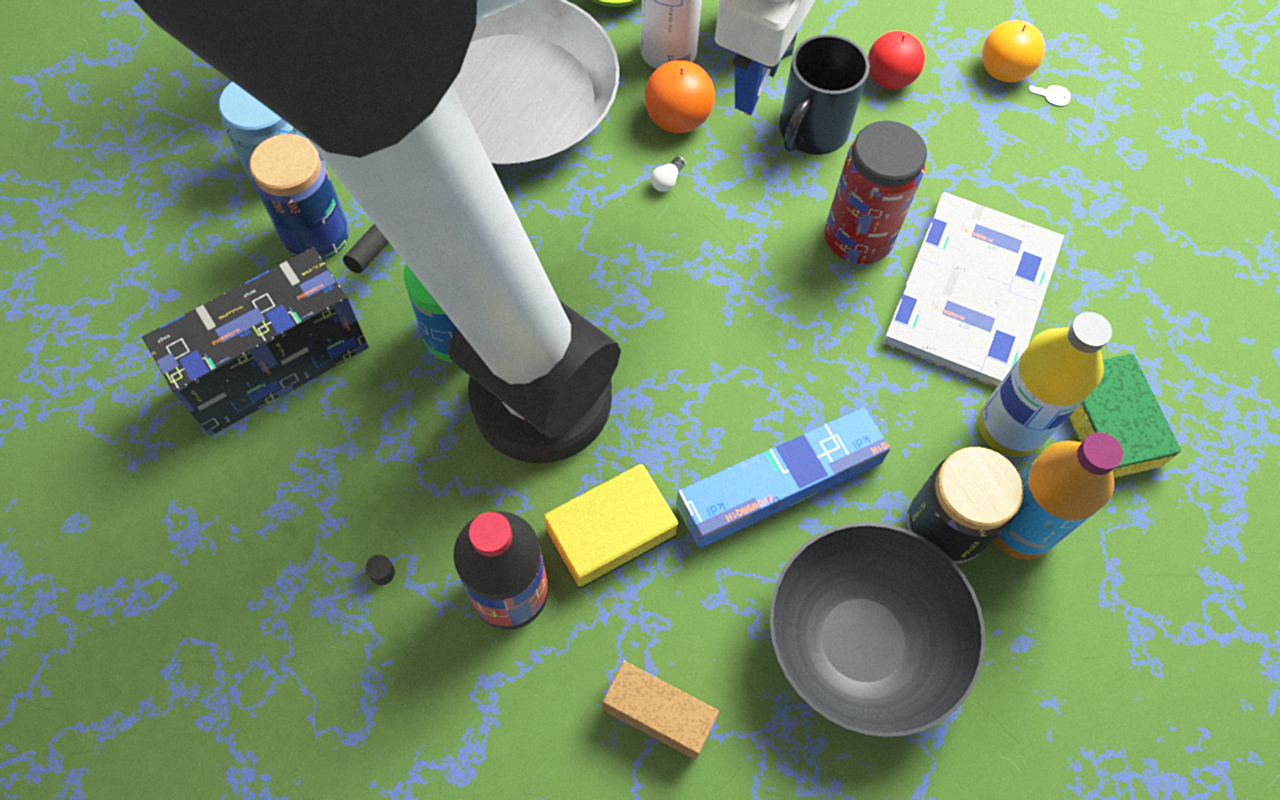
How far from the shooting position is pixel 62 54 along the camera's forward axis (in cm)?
118.2

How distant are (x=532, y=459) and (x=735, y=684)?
26.8 cm

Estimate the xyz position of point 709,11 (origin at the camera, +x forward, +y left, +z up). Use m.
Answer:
(1.231, -0.080, 0.449)

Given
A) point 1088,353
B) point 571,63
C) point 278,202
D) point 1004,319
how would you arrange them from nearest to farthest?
1. point 1088,353
2. point 278,202
3. point 1004,319
4. point 571,63

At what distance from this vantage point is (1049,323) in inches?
41.81

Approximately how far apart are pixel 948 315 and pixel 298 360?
62.1 centimetres

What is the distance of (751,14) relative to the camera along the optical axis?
82.2cm

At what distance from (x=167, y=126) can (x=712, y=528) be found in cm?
73.2

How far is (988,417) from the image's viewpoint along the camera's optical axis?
98.6cm

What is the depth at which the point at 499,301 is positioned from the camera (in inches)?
28.25

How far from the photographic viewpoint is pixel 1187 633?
93.0 cm

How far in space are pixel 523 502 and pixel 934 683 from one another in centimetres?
38.7

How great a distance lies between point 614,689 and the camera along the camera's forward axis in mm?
861

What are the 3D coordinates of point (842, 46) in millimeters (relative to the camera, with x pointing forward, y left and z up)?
(1098, -209, 364)

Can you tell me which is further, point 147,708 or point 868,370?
point 868,370

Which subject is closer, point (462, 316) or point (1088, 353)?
point (462, 316)

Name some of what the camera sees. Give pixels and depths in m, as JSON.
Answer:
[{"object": "bottle", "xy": [502, 569], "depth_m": 0.803}, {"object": "cap", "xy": [380, 569], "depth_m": 0.919}]

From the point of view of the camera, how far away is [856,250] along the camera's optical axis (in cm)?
106.0
